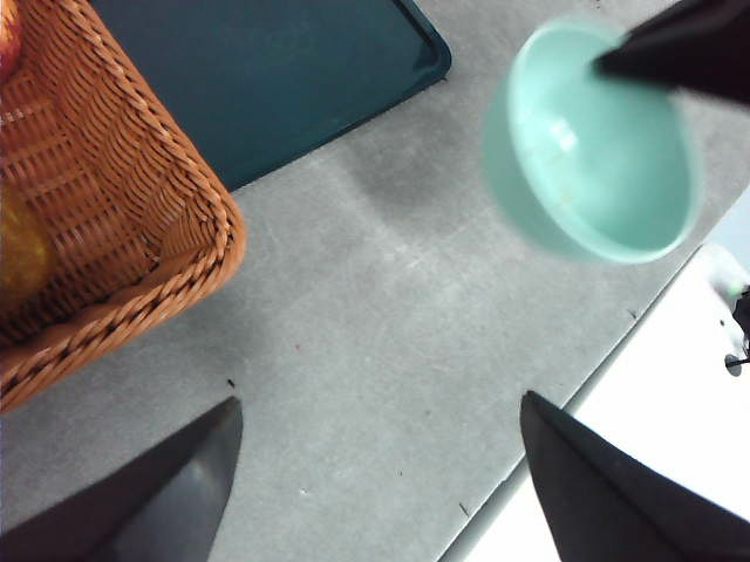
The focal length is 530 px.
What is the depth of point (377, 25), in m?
0.432
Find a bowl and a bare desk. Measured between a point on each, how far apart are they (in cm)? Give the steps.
Bowl: pixel (592, 141), depth: about 29.6 cm
Bare desk: pixel (387, 353), depth: about 34.2 cm
Offset across the image: about 16.8 cm
Depth offset = 34.2 - 29.6 = 4.6 cm
Total distance = sqrt(offset across the image^2 + depth offset^2) = sqrt(16.8^2 + 4.6^2) = 17.4 cm
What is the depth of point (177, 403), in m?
0.285
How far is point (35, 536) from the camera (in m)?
0.071
